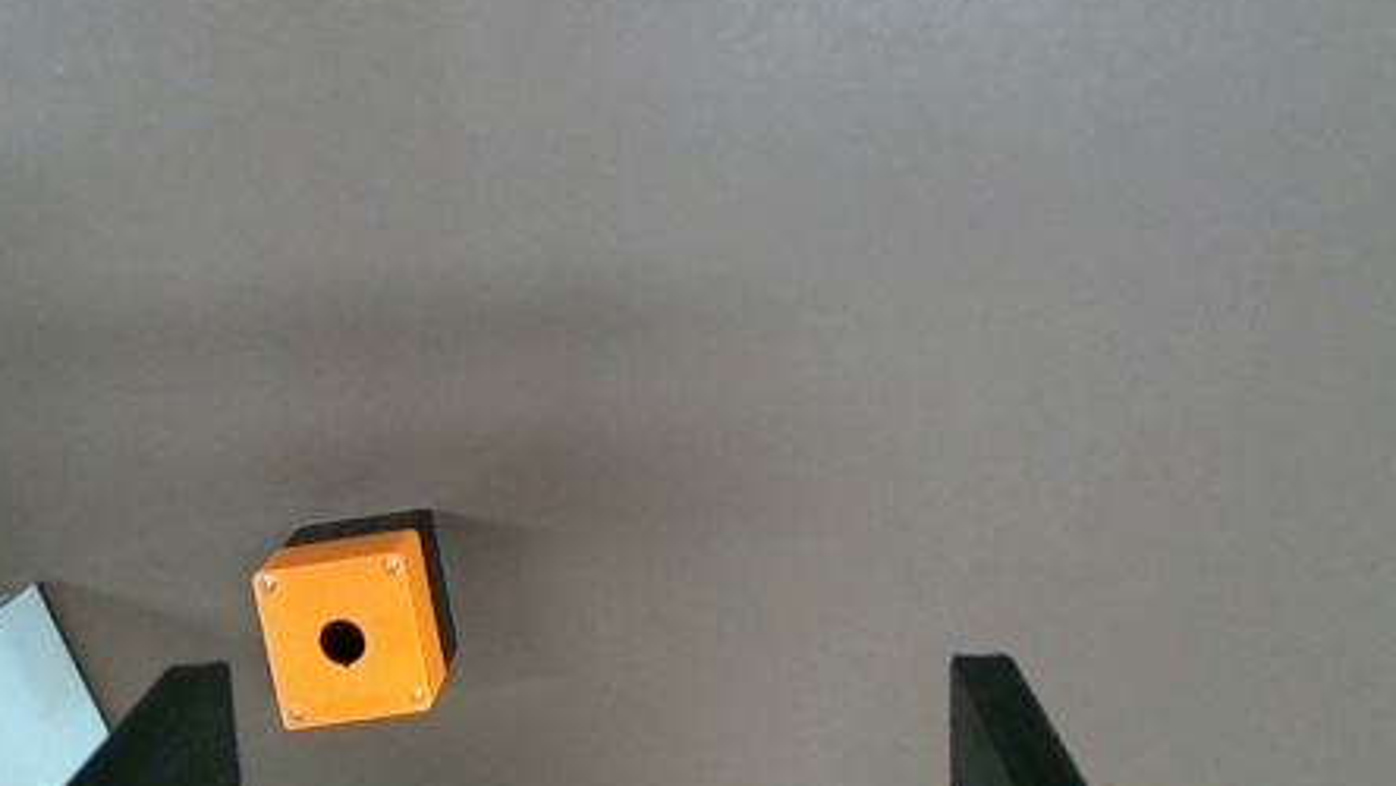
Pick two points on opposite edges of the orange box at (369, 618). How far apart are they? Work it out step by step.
Real size ≈ 8.5 cm
Endpoints: (265, 636), (448, 606)
Size in the image = √((448 - 265)² + (636 - 606)²) = 185 px
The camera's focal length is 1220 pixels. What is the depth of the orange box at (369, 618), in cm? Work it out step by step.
Distance = focal length × real size / size in the image = 1220 × 8.5 / 185 = 56.1 cm
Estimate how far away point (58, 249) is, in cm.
60.8
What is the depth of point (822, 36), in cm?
58.4
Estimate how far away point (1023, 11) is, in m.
0.580
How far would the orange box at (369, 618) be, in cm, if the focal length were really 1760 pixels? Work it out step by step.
Distance = focal length × real size / size in the image = 1760 × 8.5 / 185 = 80.9 cm
